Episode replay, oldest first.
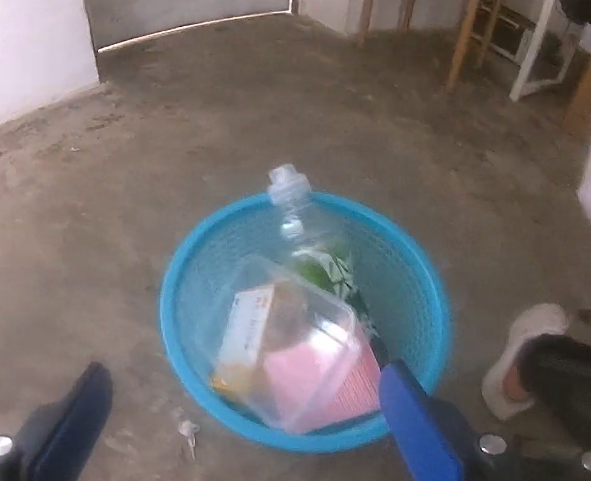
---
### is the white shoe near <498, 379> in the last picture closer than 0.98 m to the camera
yes

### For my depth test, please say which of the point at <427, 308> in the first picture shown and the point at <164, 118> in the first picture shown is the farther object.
the point at <164, 118> in the first picture shown

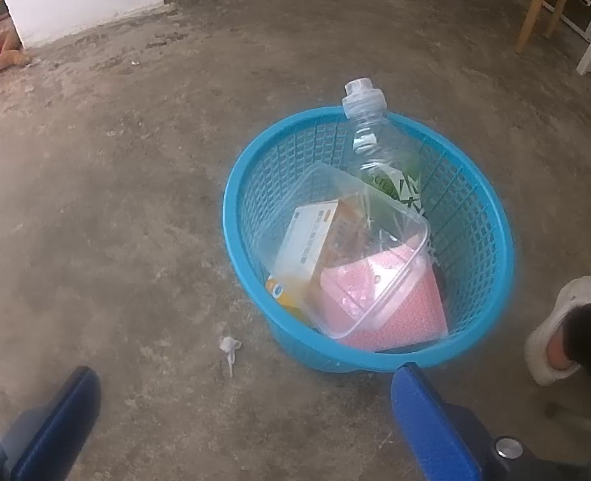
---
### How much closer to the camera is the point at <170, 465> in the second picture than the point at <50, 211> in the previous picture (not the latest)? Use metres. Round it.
0.24 m

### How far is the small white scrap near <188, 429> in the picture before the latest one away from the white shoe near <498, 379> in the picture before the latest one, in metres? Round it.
0.44 m

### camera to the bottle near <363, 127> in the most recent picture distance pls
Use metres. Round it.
0.34 m

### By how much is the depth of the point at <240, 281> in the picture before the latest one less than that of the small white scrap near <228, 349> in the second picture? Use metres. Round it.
0.07 m

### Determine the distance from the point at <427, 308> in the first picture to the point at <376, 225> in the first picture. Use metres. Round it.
0.10 m

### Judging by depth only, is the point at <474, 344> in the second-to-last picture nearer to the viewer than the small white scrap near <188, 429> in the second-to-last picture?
no

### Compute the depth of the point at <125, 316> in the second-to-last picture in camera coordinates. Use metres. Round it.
0.52 m

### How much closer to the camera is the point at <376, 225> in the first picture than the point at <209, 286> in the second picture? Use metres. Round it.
0.10 m

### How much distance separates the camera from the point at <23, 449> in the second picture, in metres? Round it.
0.06 m

